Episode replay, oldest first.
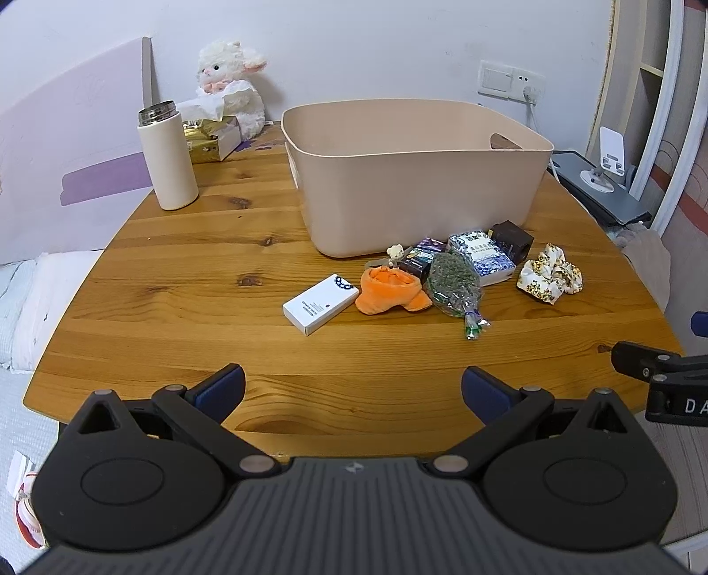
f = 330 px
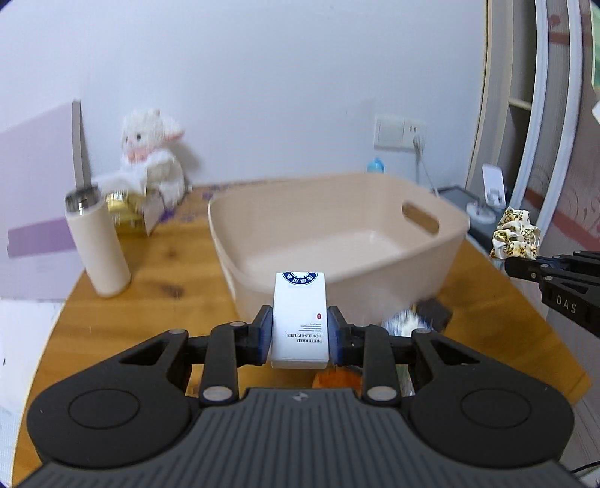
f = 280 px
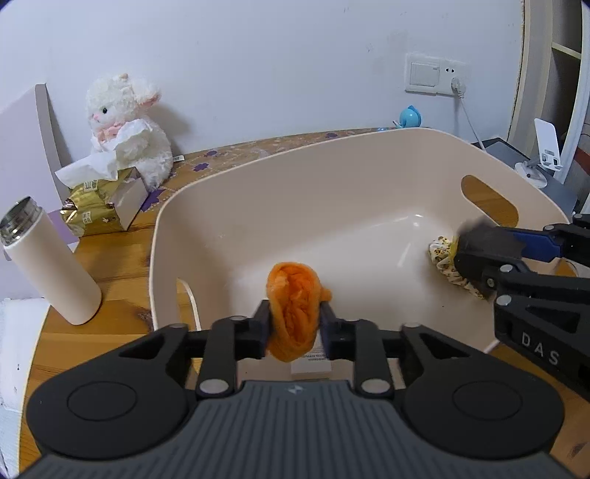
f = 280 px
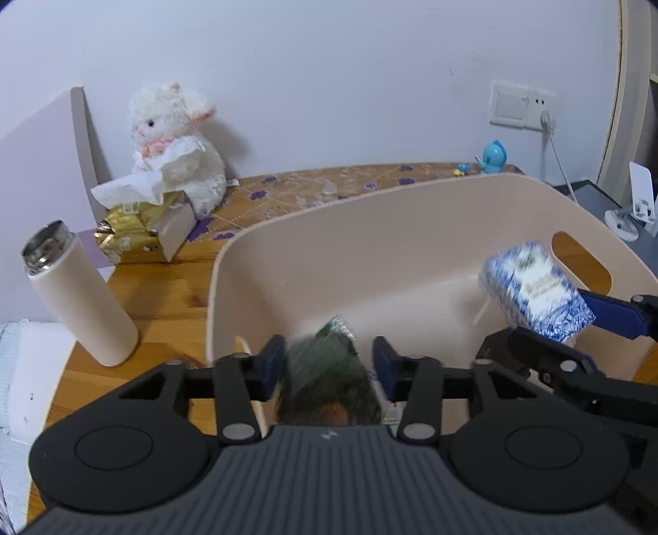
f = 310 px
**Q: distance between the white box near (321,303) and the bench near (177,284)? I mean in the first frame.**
16.4 centimetres

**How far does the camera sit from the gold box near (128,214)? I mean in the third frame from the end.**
45.6 centimetres

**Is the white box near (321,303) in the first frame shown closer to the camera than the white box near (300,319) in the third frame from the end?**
Nope

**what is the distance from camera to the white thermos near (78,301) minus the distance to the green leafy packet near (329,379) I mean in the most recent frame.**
7.8 centimetres

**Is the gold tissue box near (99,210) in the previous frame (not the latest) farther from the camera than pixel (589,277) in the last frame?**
Yep

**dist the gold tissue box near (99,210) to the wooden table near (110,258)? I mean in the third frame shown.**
8.2 centimetres

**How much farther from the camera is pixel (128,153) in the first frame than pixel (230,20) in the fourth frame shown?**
25.9 centimetres

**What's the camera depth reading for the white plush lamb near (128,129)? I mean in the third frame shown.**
36.8 centimetres

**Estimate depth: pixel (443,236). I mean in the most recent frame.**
26.9 centimetres

